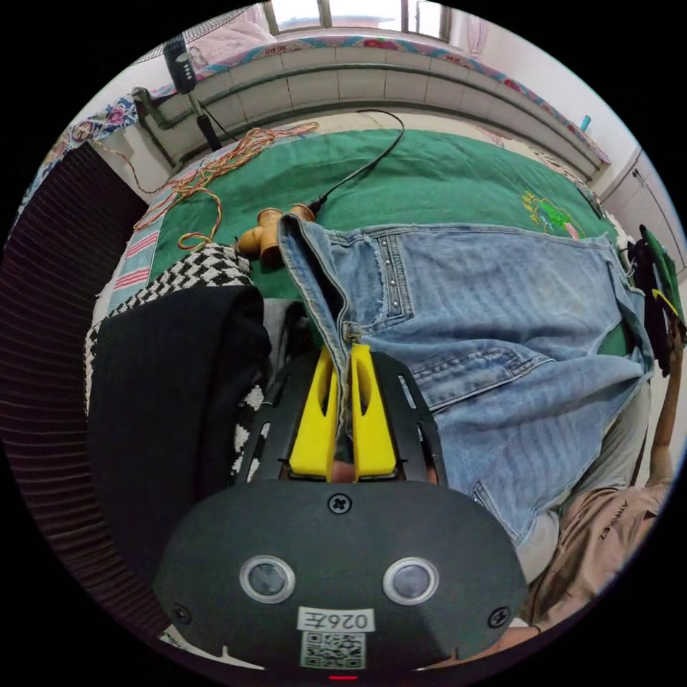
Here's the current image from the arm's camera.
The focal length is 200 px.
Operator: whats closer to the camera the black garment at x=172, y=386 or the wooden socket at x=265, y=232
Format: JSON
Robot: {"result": "black garment"}
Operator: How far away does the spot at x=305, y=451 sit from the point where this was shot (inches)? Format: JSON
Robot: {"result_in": 2.6}
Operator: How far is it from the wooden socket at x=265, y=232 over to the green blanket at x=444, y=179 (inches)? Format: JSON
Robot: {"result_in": 13.7}
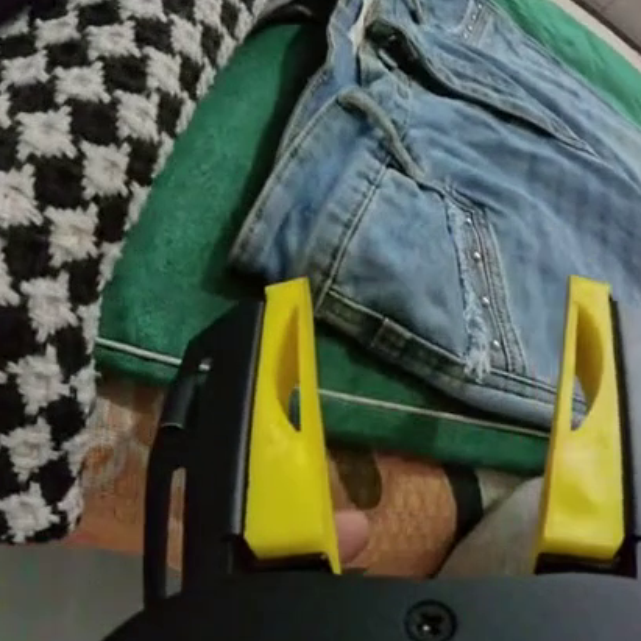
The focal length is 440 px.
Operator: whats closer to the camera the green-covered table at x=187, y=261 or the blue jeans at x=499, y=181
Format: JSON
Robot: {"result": "green-covered table"}
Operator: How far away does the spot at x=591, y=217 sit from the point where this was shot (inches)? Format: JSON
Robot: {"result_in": 13.6}
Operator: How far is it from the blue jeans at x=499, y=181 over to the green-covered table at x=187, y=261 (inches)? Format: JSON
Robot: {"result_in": 9.4}
